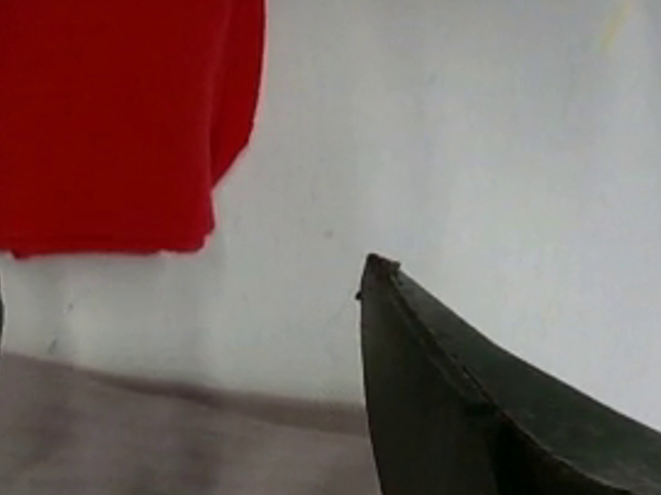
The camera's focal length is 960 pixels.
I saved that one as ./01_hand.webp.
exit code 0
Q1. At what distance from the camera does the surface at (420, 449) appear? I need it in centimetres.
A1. Roughly 10.9 cm.

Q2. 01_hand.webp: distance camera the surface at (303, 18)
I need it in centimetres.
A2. Estimated at 21.4 cm.

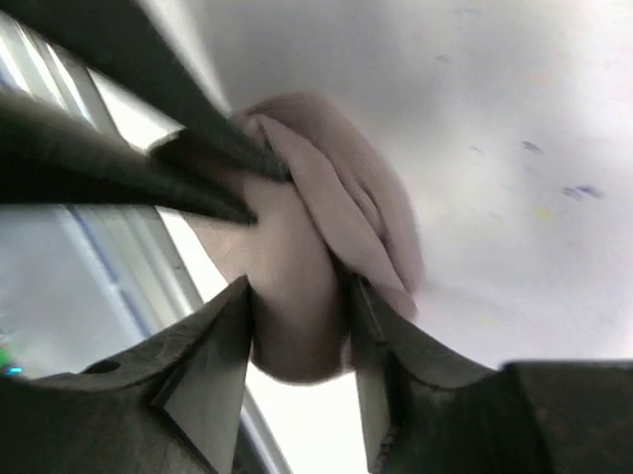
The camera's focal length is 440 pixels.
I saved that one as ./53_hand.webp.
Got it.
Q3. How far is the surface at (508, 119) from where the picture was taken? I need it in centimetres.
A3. I'd say 10.7 cm.

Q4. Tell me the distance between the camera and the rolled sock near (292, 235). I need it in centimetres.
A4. That's 12.6 cm.

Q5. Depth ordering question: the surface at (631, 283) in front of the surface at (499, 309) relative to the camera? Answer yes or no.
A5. Yes

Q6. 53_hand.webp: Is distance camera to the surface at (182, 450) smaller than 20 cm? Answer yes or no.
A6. Yes

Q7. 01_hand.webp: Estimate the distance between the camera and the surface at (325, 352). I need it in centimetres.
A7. About 23.7 cm from the camera.

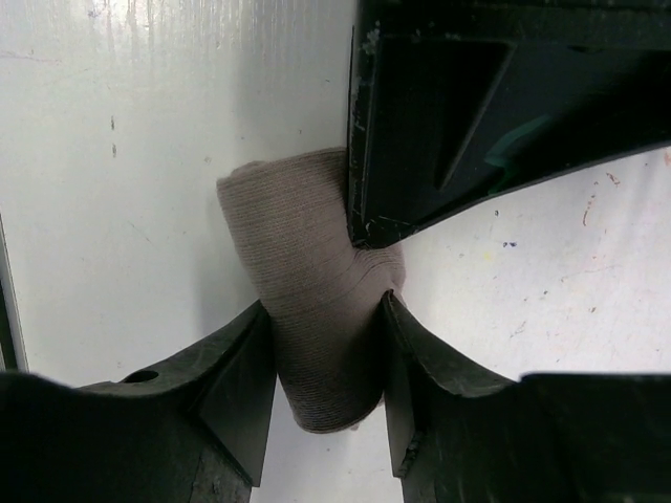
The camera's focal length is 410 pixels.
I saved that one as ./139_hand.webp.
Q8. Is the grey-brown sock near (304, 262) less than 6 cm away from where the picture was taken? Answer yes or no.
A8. No

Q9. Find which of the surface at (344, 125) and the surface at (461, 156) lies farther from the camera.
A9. The surface at (344, 125), by depth.

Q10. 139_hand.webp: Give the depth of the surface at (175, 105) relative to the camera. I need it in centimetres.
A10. 12.5 cm or so.

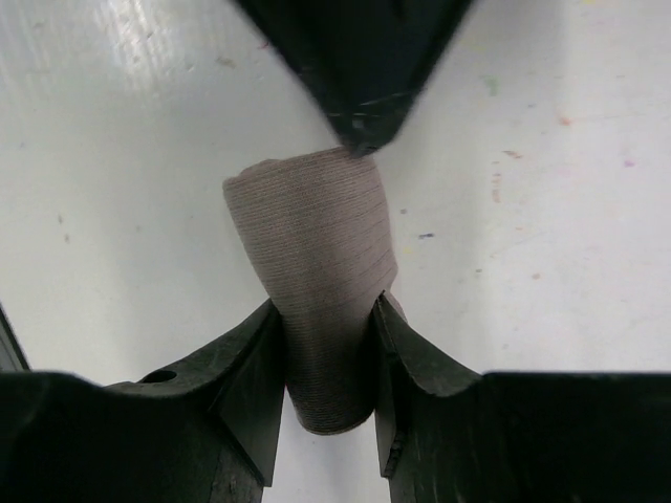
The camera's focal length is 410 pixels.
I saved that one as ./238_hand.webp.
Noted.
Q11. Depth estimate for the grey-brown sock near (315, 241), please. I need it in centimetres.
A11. About 11.1 cm.

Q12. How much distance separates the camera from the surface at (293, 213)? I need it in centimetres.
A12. It's about 11.0 cm away.

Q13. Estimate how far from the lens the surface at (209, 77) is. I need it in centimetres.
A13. Maybe 15.3 cm.

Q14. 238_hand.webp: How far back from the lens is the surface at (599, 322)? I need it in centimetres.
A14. 21.8 cm from the camera.

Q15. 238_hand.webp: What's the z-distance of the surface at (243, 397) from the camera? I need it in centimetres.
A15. The depth is 8.7 cm.

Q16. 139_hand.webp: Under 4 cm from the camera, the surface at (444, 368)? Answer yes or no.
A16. No

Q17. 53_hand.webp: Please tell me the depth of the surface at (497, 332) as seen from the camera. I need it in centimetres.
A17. 13.9 cm or so.

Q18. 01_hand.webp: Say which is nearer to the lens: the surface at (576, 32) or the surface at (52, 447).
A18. The nearer one is the surface at (52, 447).

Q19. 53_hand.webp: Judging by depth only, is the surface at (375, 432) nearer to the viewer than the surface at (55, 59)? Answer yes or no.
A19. Yes

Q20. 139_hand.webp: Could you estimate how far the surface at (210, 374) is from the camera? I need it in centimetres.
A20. Its depth is about 7.7 cm.

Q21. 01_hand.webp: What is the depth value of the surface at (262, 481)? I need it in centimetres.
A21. Roughly 22.6 cm from the viewpoint.

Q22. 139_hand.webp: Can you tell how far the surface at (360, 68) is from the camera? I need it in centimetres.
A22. Its depth is about 6.6 cm.

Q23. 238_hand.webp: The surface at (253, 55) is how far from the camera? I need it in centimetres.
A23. Approximately 15.3 cm.

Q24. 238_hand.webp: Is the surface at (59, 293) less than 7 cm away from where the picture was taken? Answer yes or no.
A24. No

